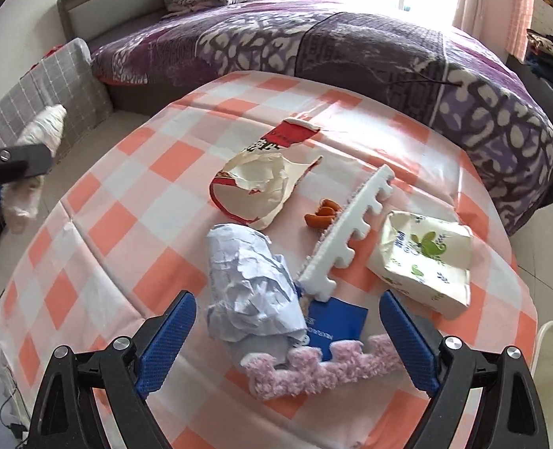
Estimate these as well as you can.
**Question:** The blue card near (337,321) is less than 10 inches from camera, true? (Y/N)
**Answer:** Y

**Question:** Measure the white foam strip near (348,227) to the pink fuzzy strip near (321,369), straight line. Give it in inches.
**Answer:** approx 4.0 inches

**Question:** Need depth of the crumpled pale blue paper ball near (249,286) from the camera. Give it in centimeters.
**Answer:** Roughly 11.9 centimeters.

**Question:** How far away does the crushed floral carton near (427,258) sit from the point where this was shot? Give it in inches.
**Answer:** Roughly 6.2 inches.

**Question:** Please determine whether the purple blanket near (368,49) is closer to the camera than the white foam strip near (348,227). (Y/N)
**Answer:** N

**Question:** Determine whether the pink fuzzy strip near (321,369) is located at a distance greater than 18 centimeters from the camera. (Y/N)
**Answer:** N

